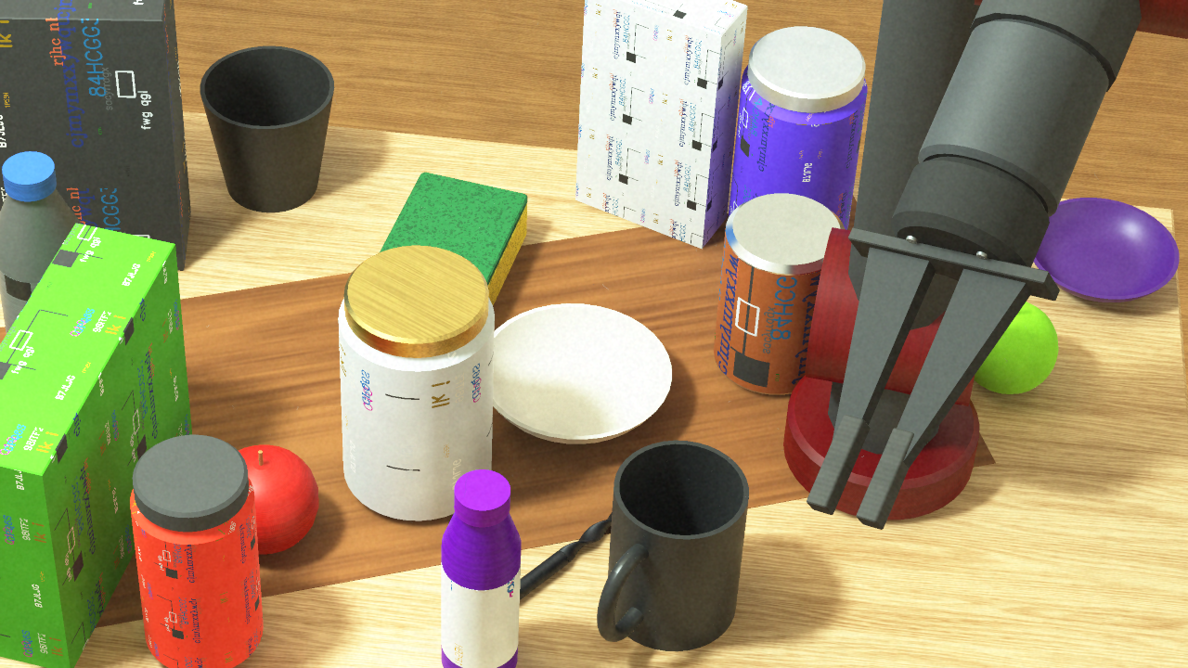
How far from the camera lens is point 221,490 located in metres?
1.43

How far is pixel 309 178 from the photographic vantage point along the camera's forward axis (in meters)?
1.79

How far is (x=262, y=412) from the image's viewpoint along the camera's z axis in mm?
1659

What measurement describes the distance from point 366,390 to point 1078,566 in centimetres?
43.4

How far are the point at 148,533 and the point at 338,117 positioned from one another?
1.83 m

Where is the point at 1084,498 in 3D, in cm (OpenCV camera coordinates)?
(29.8, 10.0, 163.5)

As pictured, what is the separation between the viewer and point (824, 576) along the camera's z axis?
1581 mm

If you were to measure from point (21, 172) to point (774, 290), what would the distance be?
450 millimetres

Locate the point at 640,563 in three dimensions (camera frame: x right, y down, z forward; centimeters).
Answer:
(2.6, 12.7, 149.3)

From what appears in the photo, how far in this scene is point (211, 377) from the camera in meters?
1.68

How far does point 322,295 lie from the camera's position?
5.703 feet

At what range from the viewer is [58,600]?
57.55 inches

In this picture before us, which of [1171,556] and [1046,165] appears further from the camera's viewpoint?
[1171,556]

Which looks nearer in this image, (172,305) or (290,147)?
(172,305)

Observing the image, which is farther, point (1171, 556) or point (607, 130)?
point (607, 130)

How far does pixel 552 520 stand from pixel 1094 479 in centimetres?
33.5

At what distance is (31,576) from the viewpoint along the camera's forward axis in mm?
1454
